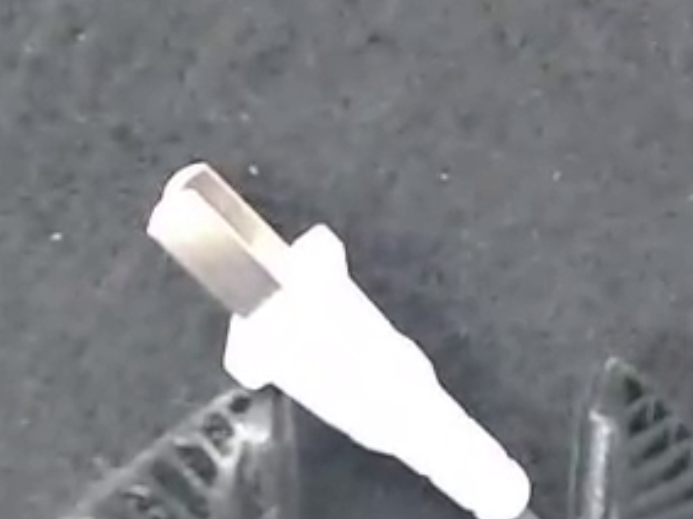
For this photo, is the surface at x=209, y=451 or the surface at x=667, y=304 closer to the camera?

The surface at x=209, y=451

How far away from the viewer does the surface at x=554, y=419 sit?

0.132 m

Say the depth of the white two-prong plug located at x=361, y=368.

0.115 m

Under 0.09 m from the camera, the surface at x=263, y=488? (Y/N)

N

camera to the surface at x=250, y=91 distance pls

0.130 m

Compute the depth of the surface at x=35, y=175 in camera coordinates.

0.129 m

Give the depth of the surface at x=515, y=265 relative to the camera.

0.132 m

